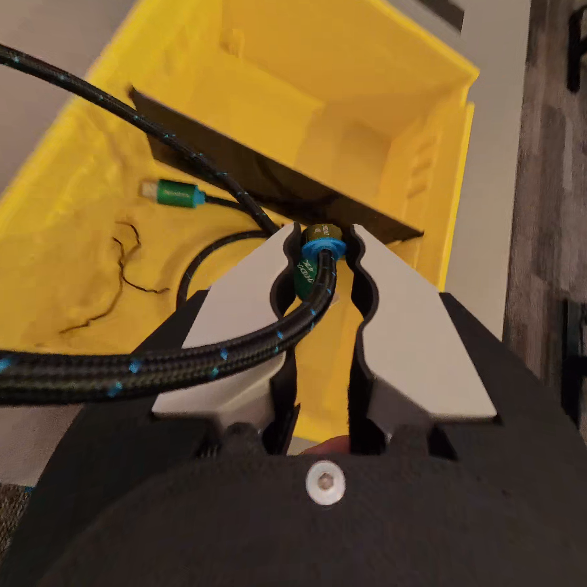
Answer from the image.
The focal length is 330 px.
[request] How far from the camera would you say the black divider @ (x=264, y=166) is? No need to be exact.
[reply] 0.21 meters
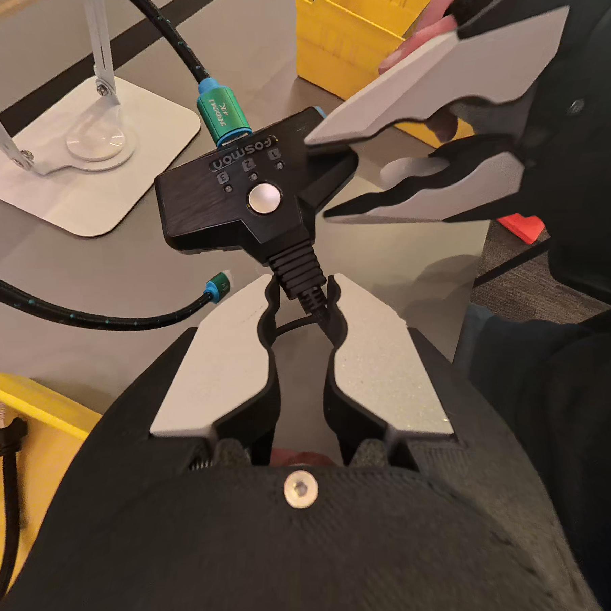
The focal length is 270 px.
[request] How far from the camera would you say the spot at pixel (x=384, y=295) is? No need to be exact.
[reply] 0.32 meters
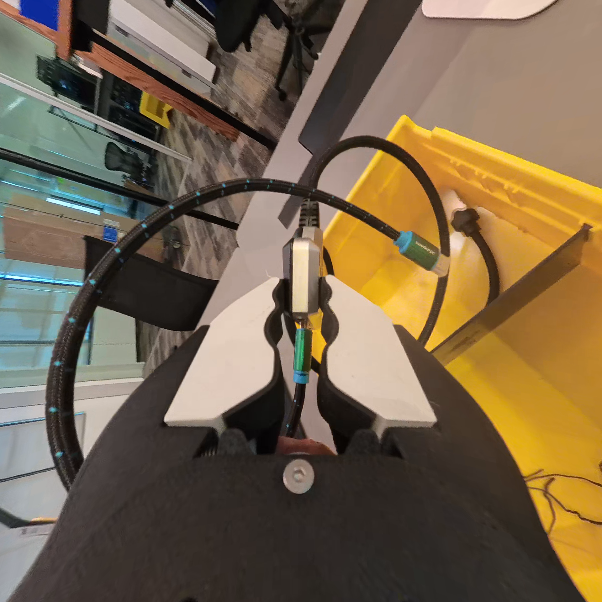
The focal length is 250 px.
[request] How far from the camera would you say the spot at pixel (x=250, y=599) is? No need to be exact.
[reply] 0.04 meters
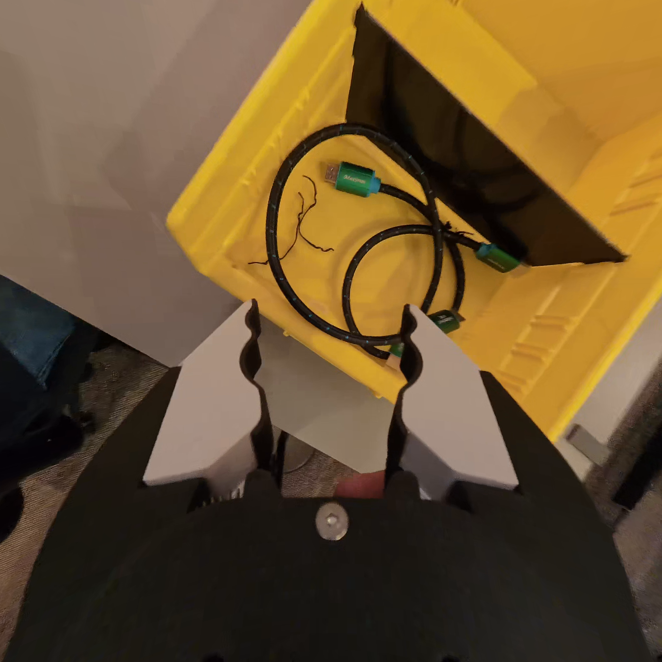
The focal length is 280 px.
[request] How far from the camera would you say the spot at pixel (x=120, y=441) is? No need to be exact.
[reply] 0.07 meters
